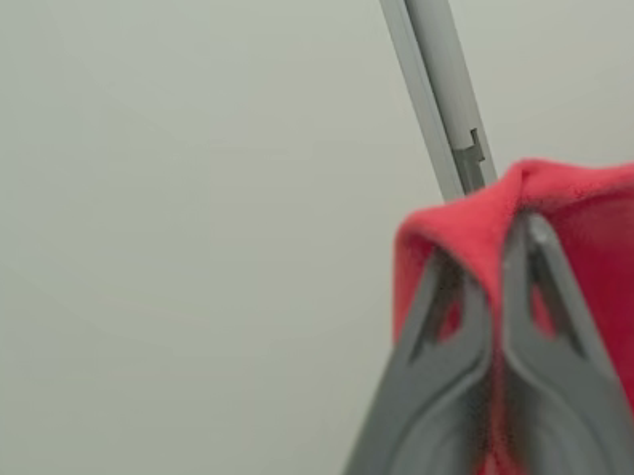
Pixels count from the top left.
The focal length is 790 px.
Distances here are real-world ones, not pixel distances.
Input: Please give distance of the spot at pixel 119,83 from the spot at pixel 36,215.
Output: 4.1 in
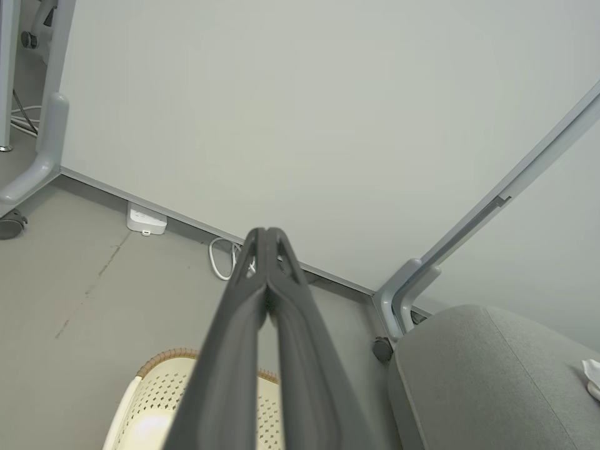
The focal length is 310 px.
Input: Please give distance of the spot at pixel 88,294 from the spot at pixel 347,35.
Output: 27.2 in
